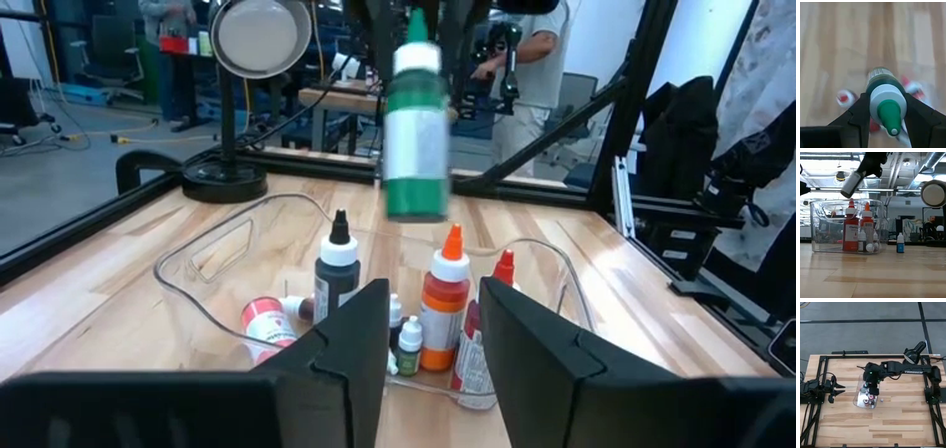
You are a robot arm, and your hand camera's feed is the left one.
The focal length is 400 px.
- How big is the sideways gap from the hand to the tray seen at column 199, row 254, and which way? Answer in millimetres. Answer in JSON. Count right as positive.
- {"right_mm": -241}
- Forward gap along the approach axis between gripper tips and the tray seen at column 199, row 254? Answer in millimetres. Answer in JSON.
- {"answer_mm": 321}
